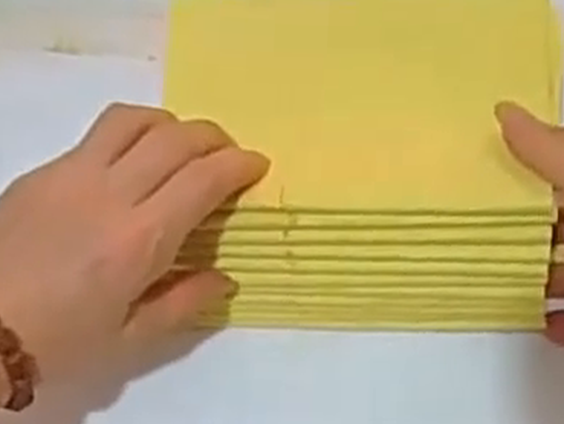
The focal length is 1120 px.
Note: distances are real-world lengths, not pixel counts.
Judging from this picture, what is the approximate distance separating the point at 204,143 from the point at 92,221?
0.054 m

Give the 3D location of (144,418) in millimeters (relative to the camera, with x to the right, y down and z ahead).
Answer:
(-59, 89, 483)

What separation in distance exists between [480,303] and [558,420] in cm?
6.3

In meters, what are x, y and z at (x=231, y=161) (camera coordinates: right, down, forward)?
(-0.019, -0.019, 0.421)

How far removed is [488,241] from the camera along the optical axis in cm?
42.7

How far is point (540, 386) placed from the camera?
469 millimetres

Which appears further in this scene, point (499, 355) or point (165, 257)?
point (499, 355)

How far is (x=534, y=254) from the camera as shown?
1.393 feet

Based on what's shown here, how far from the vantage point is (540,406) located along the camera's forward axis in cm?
46.8

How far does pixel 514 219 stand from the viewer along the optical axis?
41.8 cm

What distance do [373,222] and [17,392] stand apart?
0.145 meters

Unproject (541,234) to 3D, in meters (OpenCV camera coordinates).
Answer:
(0.098, 0.009, 0.419)

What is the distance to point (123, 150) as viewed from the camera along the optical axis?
0.414 m

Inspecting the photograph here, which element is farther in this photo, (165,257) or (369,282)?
(369,282)

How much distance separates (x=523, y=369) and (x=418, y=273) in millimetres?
69

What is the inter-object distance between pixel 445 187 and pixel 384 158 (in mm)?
30

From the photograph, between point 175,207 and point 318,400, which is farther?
point 318,400

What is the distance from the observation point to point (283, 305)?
47.6 cm

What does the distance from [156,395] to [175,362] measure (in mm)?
17

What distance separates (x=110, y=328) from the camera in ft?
1.327

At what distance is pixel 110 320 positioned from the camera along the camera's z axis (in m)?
0.403
